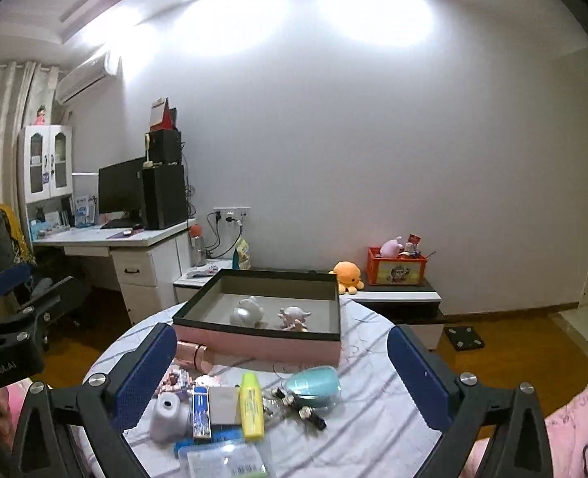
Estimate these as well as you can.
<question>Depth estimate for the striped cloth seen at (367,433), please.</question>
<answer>8.5 in</answer>
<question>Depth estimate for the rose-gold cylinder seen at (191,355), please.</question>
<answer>12.4 in</answer>
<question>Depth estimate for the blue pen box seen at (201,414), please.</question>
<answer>8.5 in</answer>
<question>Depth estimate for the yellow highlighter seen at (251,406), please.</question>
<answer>8.9 in</answer>
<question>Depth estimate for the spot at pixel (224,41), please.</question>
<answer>49.6 in</answer>
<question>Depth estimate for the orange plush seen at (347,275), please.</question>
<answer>48.6 in</answer>
